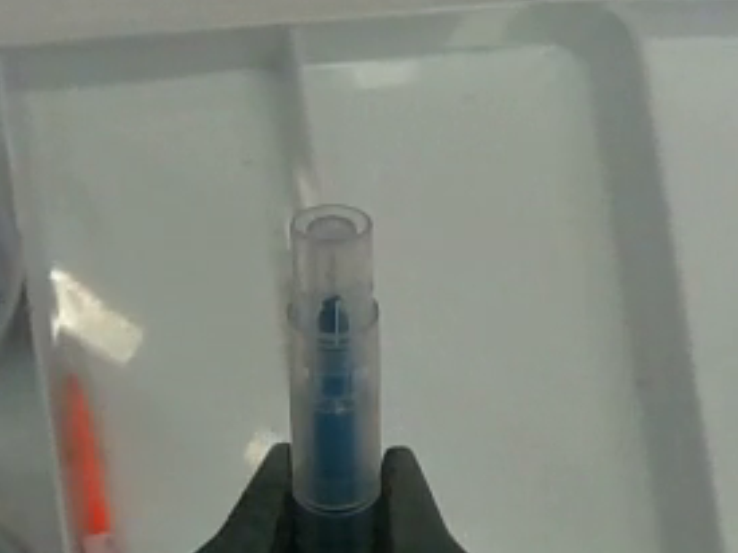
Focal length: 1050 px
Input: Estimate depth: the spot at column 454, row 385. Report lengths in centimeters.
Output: 31.9 centimeters from the camera.
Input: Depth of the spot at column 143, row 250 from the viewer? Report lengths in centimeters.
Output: Roughly 30.7 centimeters from the viewpoint.
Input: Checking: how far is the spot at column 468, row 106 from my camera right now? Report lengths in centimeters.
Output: Depth: 33.2 centimeters.
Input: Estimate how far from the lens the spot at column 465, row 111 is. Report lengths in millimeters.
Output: The depth is 332 millimeters.
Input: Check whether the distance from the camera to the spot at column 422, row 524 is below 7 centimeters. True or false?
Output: false
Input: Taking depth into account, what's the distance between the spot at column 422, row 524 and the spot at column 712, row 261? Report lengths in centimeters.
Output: Just about 25.2 centimeters.
